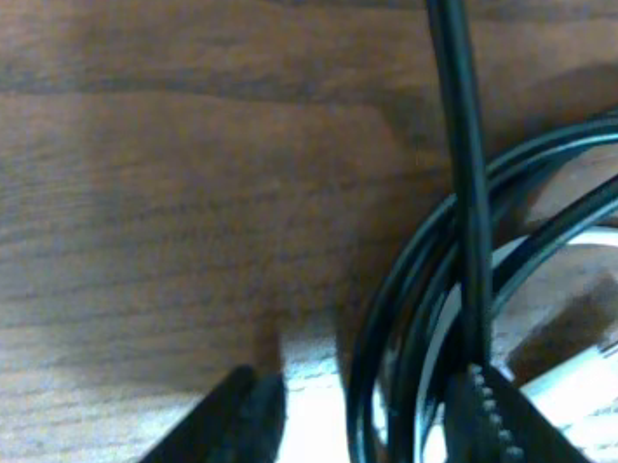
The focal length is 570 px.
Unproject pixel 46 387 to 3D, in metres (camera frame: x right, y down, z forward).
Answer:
(-0.045, 0.027, 0.103)

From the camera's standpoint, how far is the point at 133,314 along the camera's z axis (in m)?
0.10

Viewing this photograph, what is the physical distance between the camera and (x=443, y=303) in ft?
0.30

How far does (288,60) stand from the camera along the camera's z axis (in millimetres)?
86

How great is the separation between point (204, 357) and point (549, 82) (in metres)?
0.07

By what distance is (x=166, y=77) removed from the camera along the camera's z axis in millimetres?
87

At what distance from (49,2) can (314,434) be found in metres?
0.08

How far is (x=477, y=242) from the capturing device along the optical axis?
87mm

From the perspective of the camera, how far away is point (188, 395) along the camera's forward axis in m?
0.10

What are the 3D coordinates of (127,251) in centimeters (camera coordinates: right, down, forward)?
(-2.9, 0.3, 9.5)

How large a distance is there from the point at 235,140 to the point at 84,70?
24mm

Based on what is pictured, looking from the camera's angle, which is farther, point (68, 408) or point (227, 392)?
point (68, 408)

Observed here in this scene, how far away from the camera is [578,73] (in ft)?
0.28

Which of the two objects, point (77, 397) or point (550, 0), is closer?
point (550, 0)

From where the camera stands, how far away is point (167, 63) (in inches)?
3.40

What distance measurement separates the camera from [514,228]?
0.304ft

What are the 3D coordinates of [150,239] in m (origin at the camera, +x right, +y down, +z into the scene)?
(-0.025, 0.001, 0.095)

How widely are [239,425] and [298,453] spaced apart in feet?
0.10

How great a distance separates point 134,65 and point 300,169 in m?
0.03
